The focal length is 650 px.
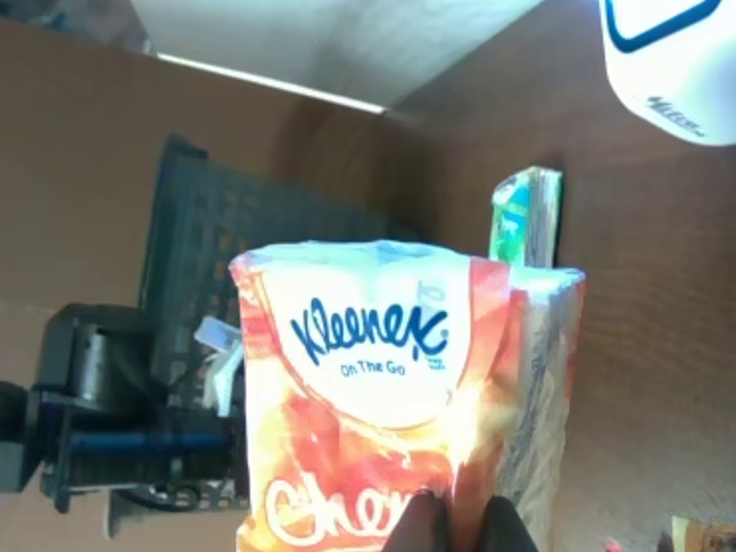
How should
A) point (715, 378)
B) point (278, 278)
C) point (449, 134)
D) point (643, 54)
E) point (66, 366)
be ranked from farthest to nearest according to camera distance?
point (449, 134)
point (66, 366)
point (715, 378)
point (643, 54)
point (278, 278)

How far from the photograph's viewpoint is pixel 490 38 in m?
0.623

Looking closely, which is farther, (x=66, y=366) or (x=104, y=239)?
(x=104, y=239)

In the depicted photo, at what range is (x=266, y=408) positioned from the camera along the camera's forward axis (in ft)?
0.385

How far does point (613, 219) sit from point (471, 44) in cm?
37.1

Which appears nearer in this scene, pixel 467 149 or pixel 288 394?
pixel 288 394

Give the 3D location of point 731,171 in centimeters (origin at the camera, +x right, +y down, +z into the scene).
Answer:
(16.0, -4.6, 26.5)

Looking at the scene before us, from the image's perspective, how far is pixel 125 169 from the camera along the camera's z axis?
974mm

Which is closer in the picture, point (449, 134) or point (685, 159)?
point (685, 159)

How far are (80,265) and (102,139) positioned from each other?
180mm

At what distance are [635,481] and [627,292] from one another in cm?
9.8

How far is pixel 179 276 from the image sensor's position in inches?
23.91

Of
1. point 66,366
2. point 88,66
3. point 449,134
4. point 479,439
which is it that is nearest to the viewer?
point 479,439

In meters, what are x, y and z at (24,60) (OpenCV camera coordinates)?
(-0.458, -0.291, 0.949)

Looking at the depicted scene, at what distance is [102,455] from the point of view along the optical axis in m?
0.464

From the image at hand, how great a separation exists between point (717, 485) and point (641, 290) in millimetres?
107

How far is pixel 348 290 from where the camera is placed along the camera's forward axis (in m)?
0.104

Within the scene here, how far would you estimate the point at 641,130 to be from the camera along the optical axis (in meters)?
0.341

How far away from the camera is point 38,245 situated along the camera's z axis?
978 mm

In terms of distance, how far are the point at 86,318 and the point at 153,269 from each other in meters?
0.141

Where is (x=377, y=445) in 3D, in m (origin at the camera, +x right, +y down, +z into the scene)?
(0.002, 0.027, 0.104)

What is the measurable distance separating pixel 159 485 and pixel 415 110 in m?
0.597

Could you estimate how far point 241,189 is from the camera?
66.5cm
